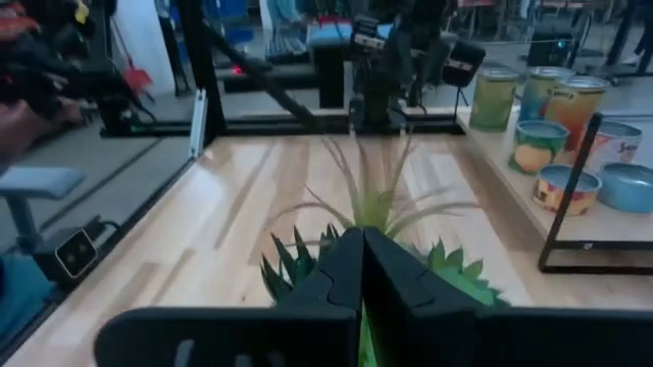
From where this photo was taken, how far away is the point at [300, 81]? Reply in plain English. Somewhere near 45.0in.
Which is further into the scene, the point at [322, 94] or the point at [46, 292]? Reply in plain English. My answer is the point at [322, 94].
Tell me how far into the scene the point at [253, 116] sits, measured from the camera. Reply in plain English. Close to 32.9in.
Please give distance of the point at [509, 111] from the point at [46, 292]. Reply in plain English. Roughly 28.2in in a straight line.
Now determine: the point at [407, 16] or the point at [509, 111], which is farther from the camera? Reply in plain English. It would be the point at [509, 111].
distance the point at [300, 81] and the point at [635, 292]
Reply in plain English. Best guess: 40.1in.
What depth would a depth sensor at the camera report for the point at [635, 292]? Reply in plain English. Close to 13.5in.
